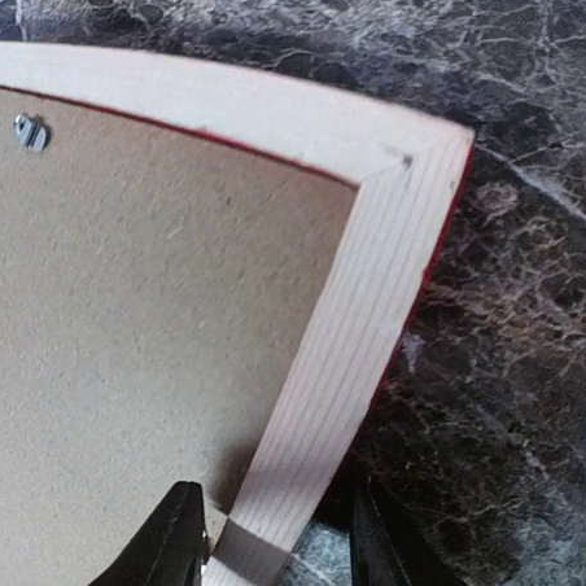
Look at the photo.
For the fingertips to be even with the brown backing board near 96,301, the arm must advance 4.2 centimetres.
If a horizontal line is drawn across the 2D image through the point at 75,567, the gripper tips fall above it.
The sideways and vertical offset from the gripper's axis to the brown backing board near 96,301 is 5.2 centimetres to the left and 2.9 centimetres up.
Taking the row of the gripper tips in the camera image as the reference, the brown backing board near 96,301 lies above it.
